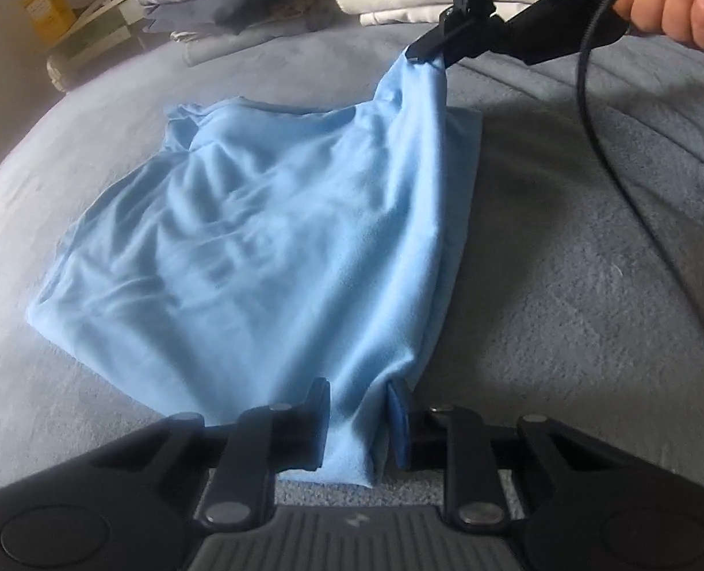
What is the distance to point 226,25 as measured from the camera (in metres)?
0.467

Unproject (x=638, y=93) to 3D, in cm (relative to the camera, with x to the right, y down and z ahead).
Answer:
(22.0, -14.7, 24.9)

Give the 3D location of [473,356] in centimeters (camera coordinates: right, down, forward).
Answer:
(5.4, 3.2, 18.3)

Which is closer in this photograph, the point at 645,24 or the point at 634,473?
the point at 634,473

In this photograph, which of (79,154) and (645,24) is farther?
(79,154)

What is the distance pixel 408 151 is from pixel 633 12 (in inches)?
5.91

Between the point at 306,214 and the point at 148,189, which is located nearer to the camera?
the point at 306,214

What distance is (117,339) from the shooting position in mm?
234

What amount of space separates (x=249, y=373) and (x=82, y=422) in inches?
4.88

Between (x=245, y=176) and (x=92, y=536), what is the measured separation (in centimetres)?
27.7

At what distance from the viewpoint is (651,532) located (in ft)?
0.153

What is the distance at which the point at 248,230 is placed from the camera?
0.260 metres

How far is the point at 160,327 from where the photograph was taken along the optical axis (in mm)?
231

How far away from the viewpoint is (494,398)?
16.9 cm

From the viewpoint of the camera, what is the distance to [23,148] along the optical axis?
30.61 inches

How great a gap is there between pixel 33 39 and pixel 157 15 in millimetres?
1537

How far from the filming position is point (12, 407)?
24.0 centimetres
